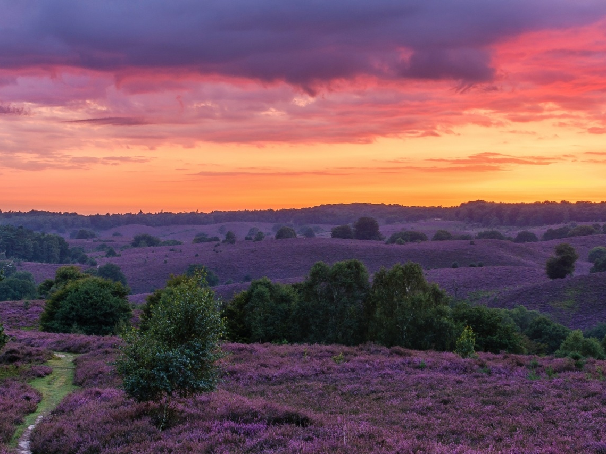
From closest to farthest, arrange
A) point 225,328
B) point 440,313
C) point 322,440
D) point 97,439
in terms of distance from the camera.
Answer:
1. point 322,440
2. point 97,439
3. point 225,328
4. point 440,313

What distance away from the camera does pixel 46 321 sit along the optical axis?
209 ft

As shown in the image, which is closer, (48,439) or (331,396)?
(48,439)

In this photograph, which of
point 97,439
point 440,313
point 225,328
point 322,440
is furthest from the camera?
point 440,313

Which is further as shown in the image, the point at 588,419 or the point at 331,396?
the point at 331,396

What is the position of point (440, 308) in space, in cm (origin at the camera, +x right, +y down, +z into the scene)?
(1306, 777, 5964)

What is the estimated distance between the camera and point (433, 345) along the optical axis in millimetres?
57878

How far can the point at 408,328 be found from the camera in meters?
59.3

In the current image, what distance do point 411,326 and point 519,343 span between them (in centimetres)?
1081

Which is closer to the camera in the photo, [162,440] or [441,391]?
[162,440]

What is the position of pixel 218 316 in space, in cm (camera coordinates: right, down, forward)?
(-269, 297, 2110)

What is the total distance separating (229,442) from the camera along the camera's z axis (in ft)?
49.9

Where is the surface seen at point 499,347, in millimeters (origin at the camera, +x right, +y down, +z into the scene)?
(18713, 11483, 59056)

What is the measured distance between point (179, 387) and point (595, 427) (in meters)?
11.9

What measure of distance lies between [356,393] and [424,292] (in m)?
39.2

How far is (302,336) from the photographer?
216ft

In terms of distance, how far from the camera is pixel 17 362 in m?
37.3

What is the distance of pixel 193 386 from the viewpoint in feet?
63.0

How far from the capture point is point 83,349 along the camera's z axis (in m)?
43.2

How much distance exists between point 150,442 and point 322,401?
819cm

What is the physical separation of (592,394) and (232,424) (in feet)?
44.6

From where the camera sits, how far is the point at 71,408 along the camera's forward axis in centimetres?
2233

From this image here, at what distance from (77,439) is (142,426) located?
5.47ft
